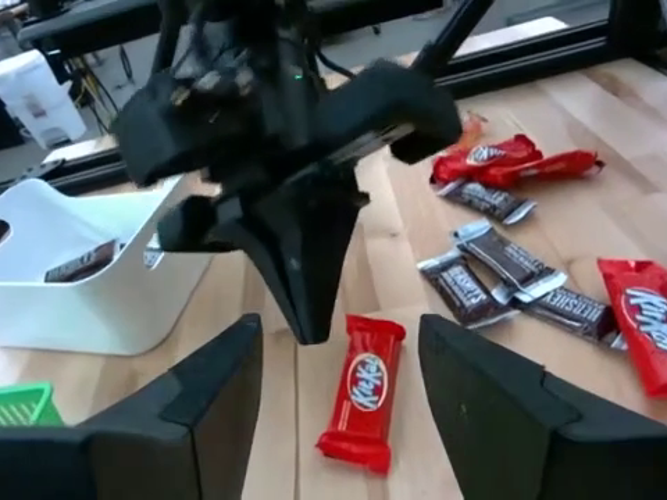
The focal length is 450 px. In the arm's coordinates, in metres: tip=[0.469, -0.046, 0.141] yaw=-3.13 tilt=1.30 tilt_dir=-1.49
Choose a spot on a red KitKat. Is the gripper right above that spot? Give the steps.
Red KitKat: at (360, 389)
Where the gripper would land: below the image
Error right in the image ≈ -0.008 m
Error up in the image ≈ 0.076 m
Image right, in the arm's axes = (cos(yaw), sin(yaw)) = (cos(-3.13), sin(-3.13)) = (-1.000, -0.012)
Image up, in the arm's axes = (-sin(yaw), cos(yaw)) = (0.012, -1.000)
Move = error right · image right + error up · image up = -0.008 · (-1.000, -0.012) + 0.076 · (0.012, -1.000) = (0.009, -0.076) m
Goal = tip + move = (0.469, -0.046) + (0.009, -0.076) = (0.478, -0.122) m
Distance to move = √(0.009² + (-0.076)²) = 0.077 m
Lined up (within 0.02 m)? 0.077 ≥ 0.02, so no
